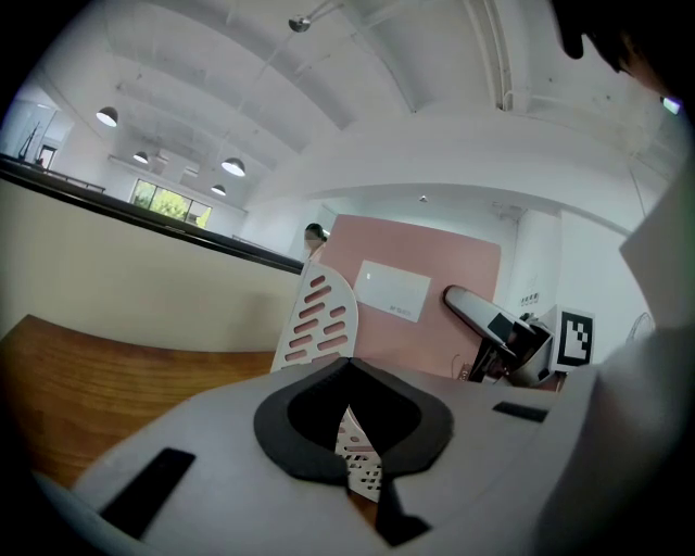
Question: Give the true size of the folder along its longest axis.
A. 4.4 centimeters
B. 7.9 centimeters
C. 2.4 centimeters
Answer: B.

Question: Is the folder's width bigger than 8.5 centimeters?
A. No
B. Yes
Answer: A.

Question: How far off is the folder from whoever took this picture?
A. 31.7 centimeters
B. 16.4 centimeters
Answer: B.

